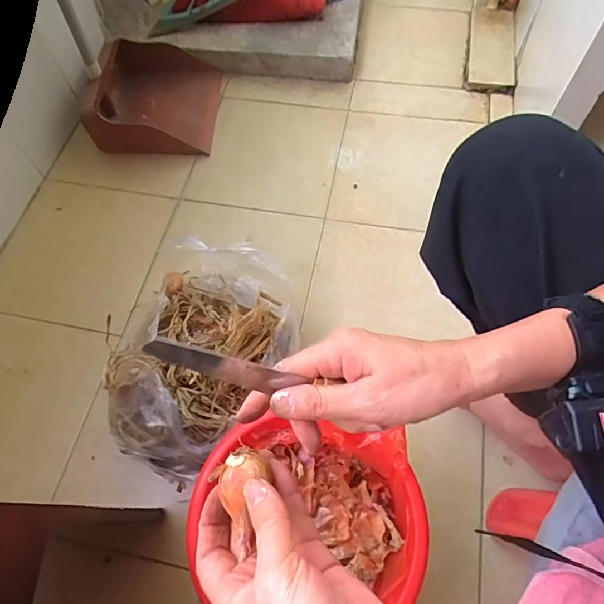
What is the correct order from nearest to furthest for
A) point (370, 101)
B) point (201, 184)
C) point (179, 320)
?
point (179, 320) → point (201, 184) → point (370, 101)

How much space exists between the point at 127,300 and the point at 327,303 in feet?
1.172

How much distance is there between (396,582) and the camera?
39.8 centimetres

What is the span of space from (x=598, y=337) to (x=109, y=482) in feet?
2.109

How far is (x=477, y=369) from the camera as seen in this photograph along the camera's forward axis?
25.2 centimetres

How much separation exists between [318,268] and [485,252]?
1.429 ft

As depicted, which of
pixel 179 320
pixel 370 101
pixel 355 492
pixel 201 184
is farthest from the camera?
pixel 370 101

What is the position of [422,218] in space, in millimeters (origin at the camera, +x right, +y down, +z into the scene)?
(222, -155, 793)

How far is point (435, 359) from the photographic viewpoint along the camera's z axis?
0.251 m

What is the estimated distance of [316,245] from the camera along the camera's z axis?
31.11 inches

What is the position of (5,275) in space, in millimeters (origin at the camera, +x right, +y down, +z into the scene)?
(-555, -49, 801)

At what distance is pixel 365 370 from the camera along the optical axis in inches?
9.96

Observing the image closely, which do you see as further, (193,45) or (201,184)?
(193,45)

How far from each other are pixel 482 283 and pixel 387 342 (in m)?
0.153

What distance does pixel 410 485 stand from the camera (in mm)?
421

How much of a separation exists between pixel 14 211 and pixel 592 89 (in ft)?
3.428

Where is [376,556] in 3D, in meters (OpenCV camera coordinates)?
(0.076, 0.260, 0.437)

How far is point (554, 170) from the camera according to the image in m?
0.321

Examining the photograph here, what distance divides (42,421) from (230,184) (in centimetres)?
53.7

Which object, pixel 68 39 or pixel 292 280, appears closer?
pixel 292 280

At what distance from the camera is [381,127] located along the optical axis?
3.066 ft

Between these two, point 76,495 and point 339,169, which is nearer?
point 76,495

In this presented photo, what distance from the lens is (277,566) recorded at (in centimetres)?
20.6
